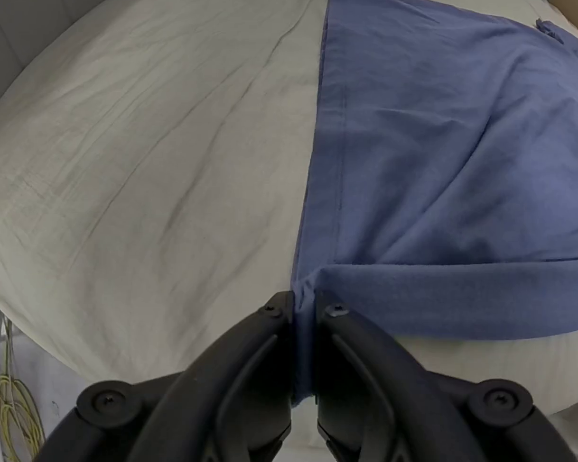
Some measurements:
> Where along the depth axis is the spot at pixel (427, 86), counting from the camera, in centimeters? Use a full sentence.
Measured from the camera, the spot at pixel (427, 86) is 18.5 centimeters away.
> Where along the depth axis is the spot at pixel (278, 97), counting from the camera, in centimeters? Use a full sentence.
Measured from the camera, the spot at pixel (278, 97) is 18.8 centimeters away.
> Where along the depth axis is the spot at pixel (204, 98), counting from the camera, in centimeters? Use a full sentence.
Measured from the camera, the spot at pixel (204, 98) is 19.3 centimeters away.
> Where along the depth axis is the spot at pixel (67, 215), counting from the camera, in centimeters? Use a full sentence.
Measured from the camera, the spot at pixel (67, 215) is 15.8 centimeters away.
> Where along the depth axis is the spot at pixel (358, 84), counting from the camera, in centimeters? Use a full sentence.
Measured from the camera, the spot at pixel (358, 84) is 18.8 centimeters away.
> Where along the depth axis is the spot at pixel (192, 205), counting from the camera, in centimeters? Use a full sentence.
Measured from the camera, the spot at pixel (192, 205) is 15.6 centimeters away.
